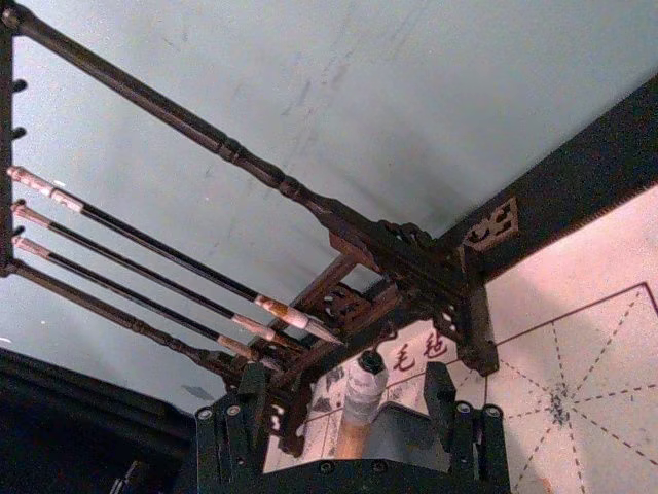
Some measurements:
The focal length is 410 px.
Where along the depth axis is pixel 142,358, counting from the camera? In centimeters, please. 78.8
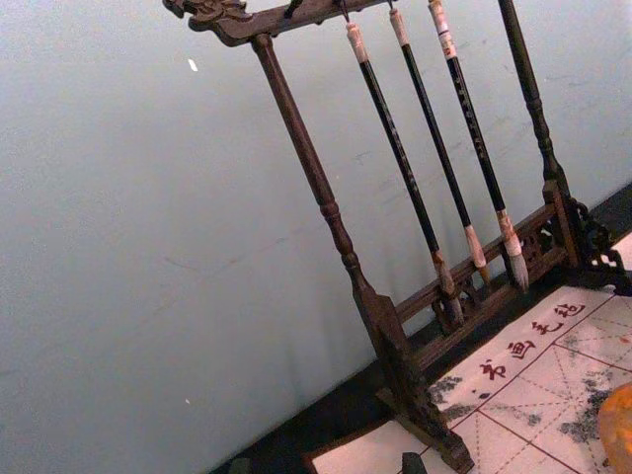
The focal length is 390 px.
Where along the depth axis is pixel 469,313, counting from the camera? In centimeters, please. 28.1
